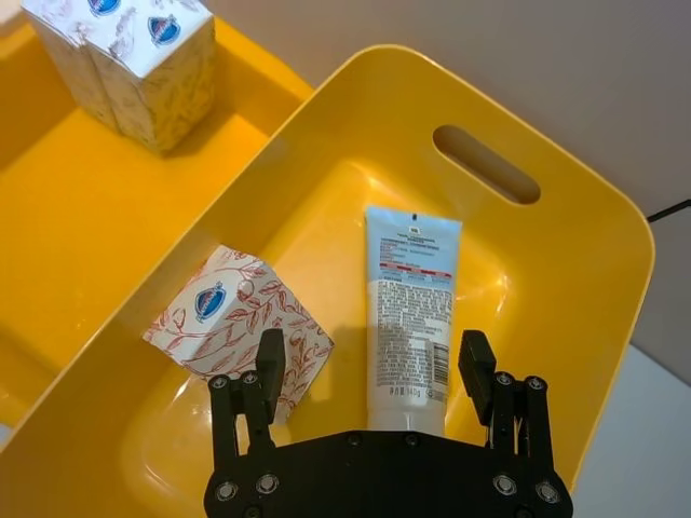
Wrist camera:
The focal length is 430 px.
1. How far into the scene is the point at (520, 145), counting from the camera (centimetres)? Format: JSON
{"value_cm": 24.9}
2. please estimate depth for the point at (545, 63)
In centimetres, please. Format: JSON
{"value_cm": 20.8}
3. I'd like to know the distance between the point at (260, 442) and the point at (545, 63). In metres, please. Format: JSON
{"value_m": 0.213}
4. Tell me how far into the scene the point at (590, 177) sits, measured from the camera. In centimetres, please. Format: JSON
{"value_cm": 24.0}
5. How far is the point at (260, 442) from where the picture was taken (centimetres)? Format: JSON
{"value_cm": 12.9}
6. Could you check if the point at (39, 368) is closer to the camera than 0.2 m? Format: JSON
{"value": false}
